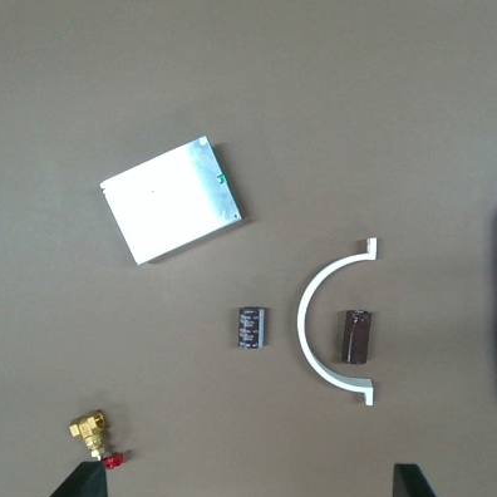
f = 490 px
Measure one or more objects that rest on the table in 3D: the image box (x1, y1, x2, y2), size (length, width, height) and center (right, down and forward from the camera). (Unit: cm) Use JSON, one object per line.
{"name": "black cylindrical capacitor", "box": [341, 310, 371, 365], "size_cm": [6.1, 2.9, 2.5], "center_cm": [12.8, 10.4, 57.0]}
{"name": "white curved plastic handle", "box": [297, 237, 378, 405], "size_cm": [19.4, 8.9, 2.6], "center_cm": [10.5, 8.6, 57.1]}

